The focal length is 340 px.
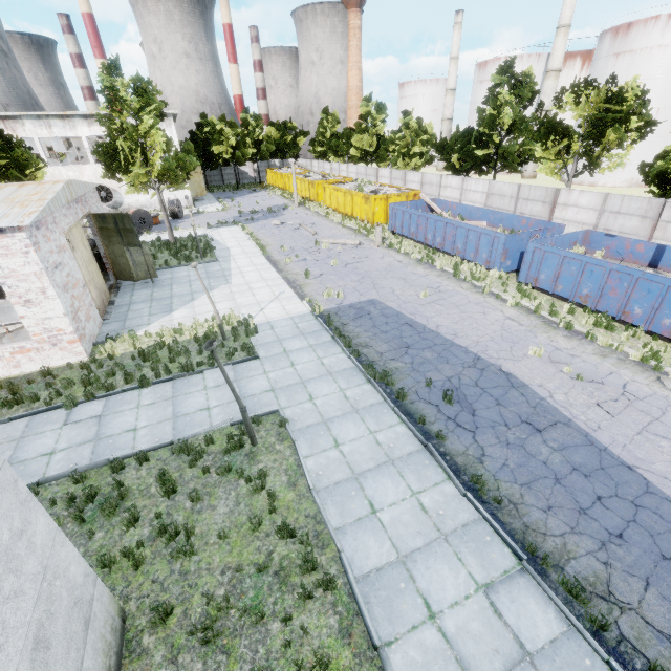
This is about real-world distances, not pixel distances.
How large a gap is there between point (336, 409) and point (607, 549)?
6.59 meters

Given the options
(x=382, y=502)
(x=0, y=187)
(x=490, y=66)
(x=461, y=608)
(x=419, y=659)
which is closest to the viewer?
(x=419, y=659)

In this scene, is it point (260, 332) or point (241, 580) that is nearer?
point (241, 580)

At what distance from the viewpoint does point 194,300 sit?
17312mm

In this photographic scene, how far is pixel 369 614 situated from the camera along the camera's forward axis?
224 inches

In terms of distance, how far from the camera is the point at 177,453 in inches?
346

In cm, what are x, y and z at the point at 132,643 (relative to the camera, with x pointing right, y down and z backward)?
(-331, 502, -547)

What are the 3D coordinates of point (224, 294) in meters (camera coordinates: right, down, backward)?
(-5.90, -2.21, -17.89)

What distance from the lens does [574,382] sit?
10.7 metres

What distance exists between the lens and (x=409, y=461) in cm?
831

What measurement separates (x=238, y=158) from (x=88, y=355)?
168 feet

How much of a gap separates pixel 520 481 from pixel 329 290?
38.1ft

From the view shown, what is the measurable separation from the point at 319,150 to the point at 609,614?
6431 cm

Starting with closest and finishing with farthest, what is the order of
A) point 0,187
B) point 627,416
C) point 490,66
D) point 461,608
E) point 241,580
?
1. point 461,608
2. point 241,580
3. point 627,416
4. point 0,187
5. point 490,66

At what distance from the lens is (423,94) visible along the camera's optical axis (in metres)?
74.2

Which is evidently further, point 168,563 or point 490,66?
point 490,66

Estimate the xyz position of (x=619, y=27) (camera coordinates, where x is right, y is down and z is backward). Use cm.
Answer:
(3350, -3634, -3962)

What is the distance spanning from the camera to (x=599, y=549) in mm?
6434

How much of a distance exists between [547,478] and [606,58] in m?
58.1

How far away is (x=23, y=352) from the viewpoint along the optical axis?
1192 centimetres

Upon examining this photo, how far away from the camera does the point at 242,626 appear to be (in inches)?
221

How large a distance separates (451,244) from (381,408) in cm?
1531

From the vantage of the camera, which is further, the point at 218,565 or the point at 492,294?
the point at 492,294
